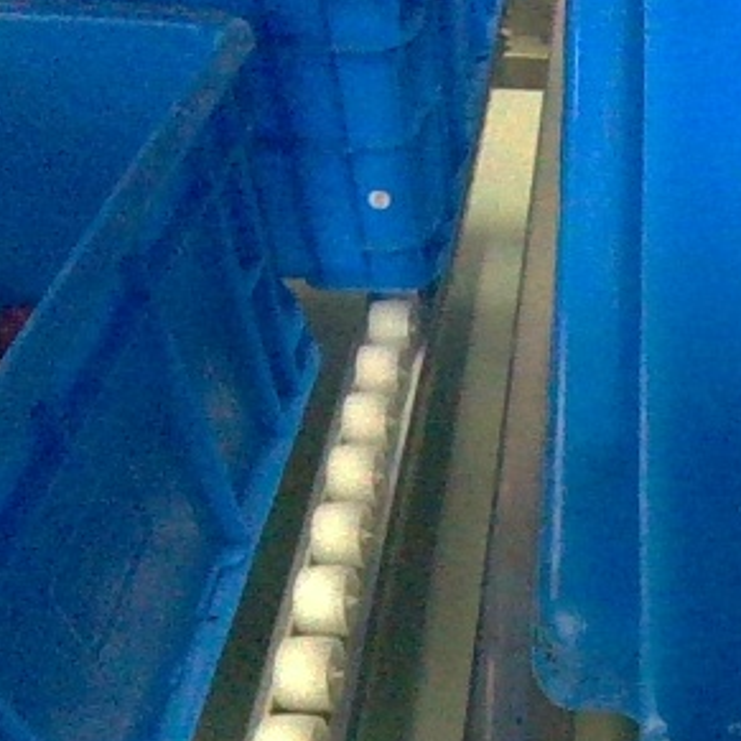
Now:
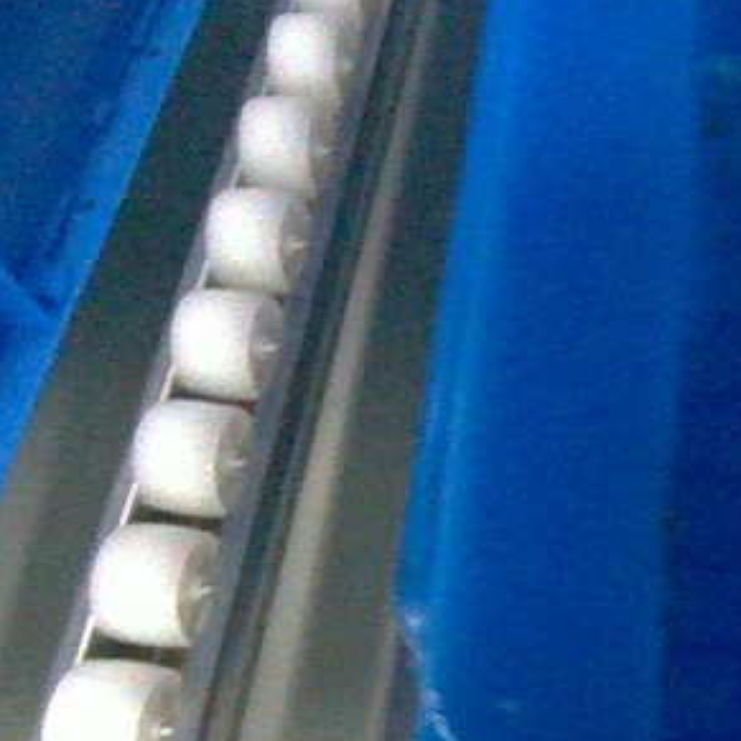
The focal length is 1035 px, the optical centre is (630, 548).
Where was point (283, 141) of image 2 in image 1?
[312, 681]
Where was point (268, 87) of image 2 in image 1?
[296, 630]
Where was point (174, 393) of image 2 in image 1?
out of view
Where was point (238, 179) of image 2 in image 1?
[275, 710]
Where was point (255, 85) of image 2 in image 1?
[287, 629]
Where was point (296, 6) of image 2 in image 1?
[316, 563]
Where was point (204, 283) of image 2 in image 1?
out of view
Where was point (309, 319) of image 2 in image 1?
out of view
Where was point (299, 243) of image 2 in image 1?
out of view
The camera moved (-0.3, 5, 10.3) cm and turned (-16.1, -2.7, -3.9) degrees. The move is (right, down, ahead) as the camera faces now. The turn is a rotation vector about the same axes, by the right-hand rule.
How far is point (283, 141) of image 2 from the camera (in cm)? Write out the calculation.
Same point in image 1: (312, 681)
Lens distortion: small
With the camera's turn undone = (312, 681) rotated by (16.1, 2.7, 3.9) degrees = (365, 368)
Disparity in y = 368 − 141 = 227 px
Pixels from centre = 368 − 548 = -180 px
Depth = (focal length × move down − pixels from centre × move ahead) / disparity = (1035 × 5 − (-180) × 10.3) / 227 = (5175 − (-1854)) / 227 = 7029 / 227 = 31.0 cm
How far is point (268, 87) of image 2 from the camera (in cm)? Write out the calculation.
Same point in image 1: (296, 630)
Lens distortion: small
With the camera's turn undone = (296, 630) rotated by (16.1, 2.7, 3.9) degrees = (348, 315)
Disparity in y = 315 − 87 = 228 px
Pixels from centre = 315 − 548 = -233 px
Depth = (focal length × move down − pixels from centre × move ahead) / disparity = (1035 × 5 − (-233) × 10.3) / 228 = (5175 − (-2399.9)) / 228 = 7574.9 / 228 = 33.2 cm
